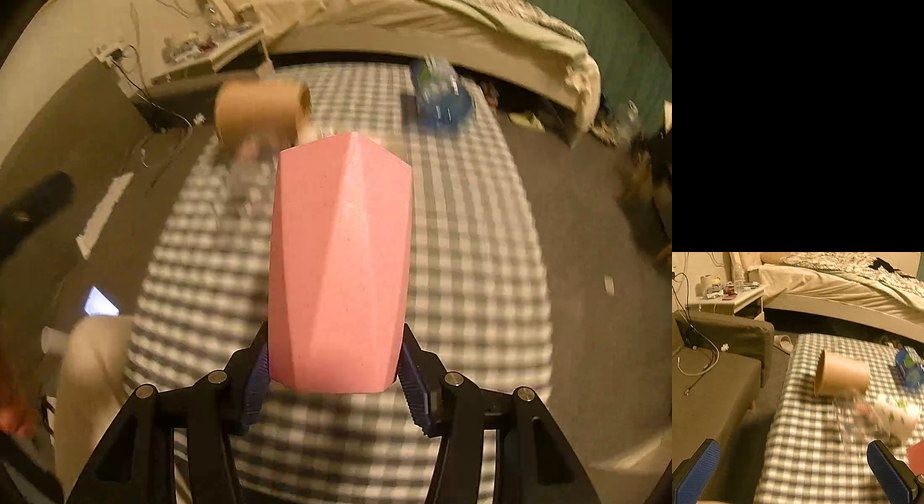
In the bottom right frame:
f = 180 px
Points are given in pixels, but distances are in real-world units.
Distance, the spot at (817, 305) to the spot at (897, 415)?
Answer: 122.0 centimeters
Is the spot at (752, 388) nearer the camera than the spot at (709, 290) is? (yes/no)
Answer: Yes
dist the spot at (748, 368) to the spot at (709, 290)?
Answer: 62.8 centimeters
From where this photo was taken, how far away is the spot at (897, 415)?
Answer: 25.0 centimeters
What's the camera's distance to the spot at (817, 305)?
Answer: 130.3 centimeters
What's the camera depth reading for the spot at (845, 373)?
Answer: 29.2 centimeters
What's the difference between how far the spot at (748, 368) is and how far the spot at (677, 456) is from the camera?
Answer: 31.3 centimeters
